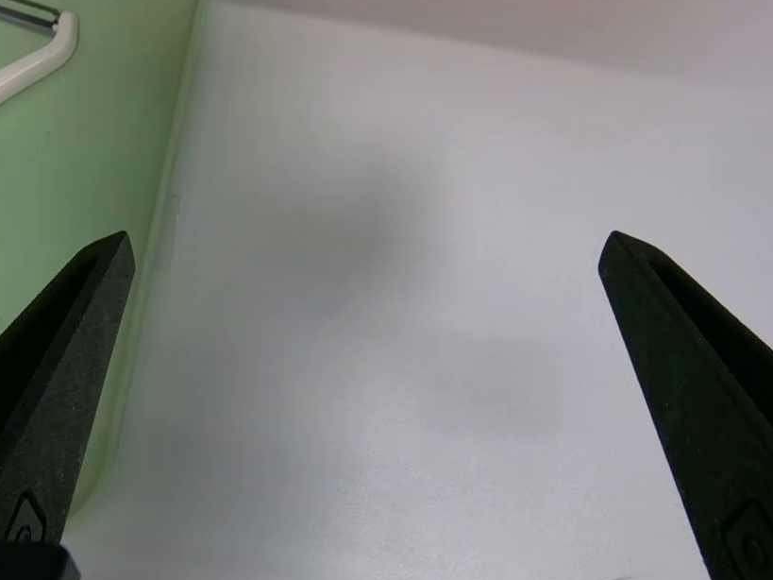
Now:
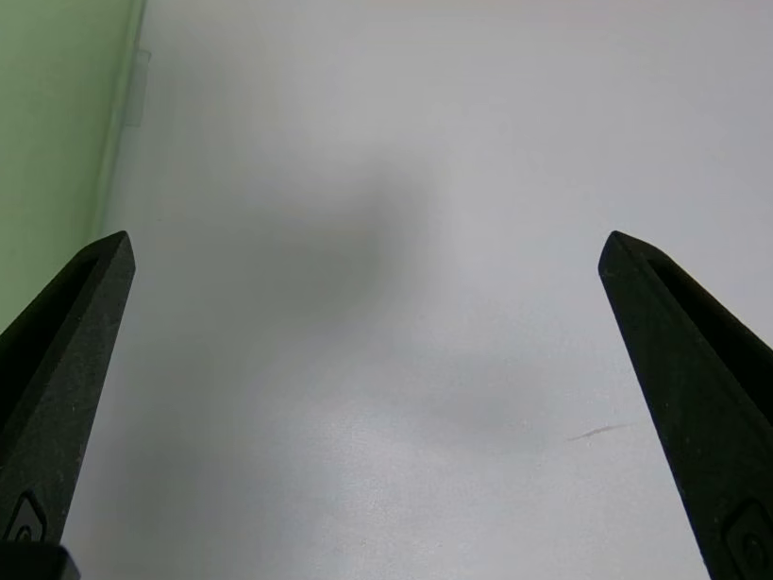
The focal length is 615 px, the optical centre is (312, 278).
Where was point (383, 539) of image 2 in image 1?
out of view
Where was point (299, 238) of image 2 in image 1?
[321, 384]
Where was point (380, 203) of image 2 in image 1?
[401, 350]
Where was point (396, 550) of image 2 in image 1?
out of view
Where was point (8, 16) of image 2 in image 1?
[45, 161]
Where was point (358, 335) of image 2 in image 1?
[376, 481]
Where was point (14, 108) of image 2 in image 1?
[49, 251]
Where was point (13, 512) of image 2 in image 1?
on the gripper
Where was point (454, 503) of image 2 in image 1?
out of view
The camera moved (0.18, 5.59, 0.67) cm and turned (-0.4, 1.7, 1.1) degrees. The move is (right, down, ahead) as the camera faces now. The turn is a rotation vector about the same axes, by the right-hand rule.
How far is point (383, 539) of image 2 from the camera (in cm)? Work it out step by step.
Same point in image 1: out of view, so can't triangulate
Depth by eye: about 22.9 cm
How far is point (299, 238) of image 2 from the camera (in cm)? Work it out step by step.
Same point in image 1: (321, 384)
Lens distortion: small
Without the rotation = (321, 384) rotated by (0.4, -1.7, -1.1) degrees = (305, 380)
Parallax in y = 380 - 238 = 142 px
Pixels from centre = 380 - 278 = 102 px
Depth = (focal length * move down - pixels from centre * move ahead) / parallax = (615 * 5.59 - 102 * 0.67) / 142 = (3437.85 - 68.34) / 142 = 3369.51 / 142 = 23.7 cm
